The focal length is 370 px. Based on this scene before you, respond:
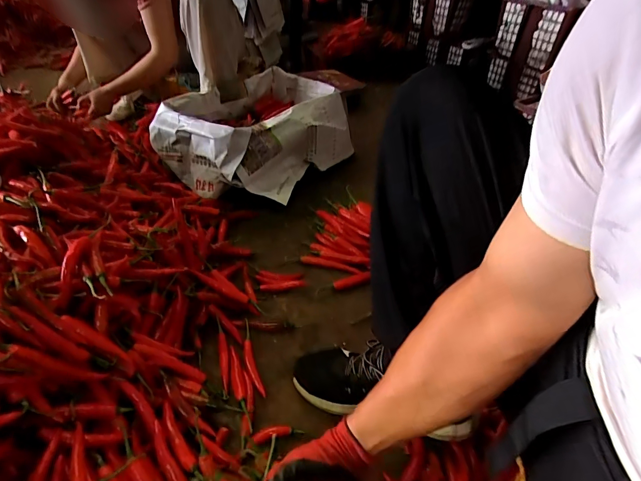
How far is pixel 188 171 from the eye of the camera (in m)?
1.001

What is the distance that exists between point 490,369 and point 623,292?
0.139m

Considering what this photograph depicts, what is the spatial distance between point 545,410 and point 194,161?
910 millimetres

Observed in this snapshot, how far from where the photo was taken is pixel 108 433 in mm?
486

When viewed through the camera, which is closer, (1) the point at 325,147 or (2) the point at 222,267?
(2) the point at 222,267

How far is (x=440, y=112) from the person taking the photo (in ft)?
1.351

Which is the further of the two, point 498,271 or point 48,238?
point 48,238

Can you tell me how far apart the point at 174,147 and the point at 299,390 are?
0.746m

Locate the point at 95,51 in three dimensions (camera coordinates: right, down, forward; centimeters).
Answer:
(-86.2, -72.4, 132.2)

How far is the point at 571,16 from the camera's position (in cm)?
138.8

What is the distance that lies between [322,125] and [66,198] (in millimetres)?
686

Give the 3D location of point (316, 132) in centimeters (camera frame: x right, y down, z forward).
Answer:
(-1.8, -30.4, 105.0)

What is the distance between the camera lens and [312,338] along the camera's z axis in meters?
0.725

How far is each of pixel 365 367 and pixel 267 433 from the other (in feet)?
0.606

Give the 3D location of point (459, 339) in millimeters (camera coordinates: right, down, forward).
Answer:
(129, 94, 368)

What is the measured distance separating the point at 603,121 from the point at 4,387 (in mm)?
646

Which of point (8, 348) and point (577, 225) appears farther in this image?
point (8, 348)

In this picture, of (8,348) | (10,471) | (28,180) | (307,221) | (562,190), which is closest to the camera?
(562,190)

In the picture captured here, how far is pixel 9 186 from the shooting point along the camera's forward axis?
26.10 inches

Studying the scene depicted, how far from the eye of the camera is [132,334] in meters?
0.589

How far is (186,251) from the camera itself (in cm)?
71.8

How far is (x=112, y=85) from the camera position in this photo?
52.21 inches

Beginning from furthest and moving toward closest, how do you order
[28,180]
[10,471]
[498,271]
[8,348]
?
1. [28,180]
2. [8,348]
3. [10,471]
4. [498,271]
